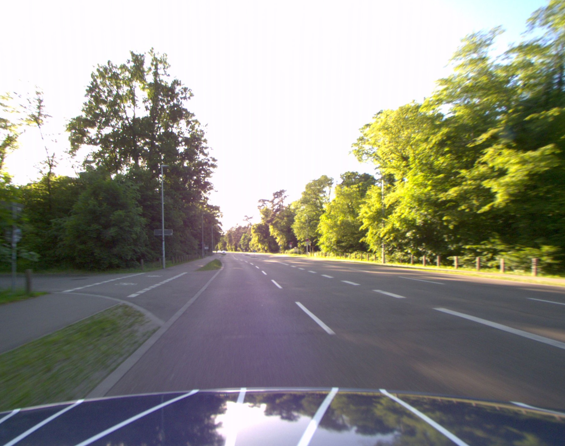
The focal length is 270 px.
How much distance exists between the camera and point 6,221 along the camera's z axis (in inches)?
288

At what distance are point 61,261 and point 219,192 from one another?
24.8 m

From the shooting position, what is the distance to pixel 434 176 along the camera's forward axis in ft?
70.1

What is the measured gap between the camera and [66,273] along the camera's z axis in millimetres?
15863

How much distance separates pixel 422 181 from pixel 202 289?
58.6ft

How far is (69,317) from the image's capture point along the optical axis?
5811 millimetres

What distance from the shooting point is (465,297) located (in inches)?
331

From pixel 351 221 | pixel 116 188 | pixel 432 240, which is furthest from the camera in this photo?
pixel 351 221

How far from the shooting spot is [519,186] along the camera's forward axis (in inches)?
608

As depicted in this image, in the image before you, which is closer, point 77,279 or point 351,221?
point 77,279

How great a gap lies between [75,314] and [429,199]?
72.6 feet

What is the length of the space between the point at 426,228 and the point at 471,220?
5316 millimetres

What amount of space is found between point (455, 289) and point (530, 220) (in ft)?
35.1

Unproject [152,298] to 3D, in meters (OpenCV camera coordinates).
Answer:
(-4.48, 2.58, 8.50)

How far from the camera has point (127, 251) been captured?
54.5 feet

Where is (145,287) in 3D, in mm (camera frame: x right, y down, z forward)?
(-6091, 2830, 10997)

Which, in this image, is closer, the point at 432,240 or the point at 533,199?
the point at 533,199

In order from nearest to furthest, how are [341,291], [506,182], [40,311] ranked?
[40,311] → [341,291] → [506,182]

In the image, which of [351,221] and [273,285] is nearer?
[273,285]

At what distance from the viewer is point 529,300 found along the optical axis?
811cm

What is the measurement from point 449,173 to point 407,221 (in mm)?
4292

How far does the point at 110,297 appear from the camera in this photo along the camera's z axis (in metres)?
8.43

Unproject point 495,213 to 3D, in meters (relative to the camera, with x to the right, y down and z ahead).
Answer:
(14.62, -0.47, 21.74)
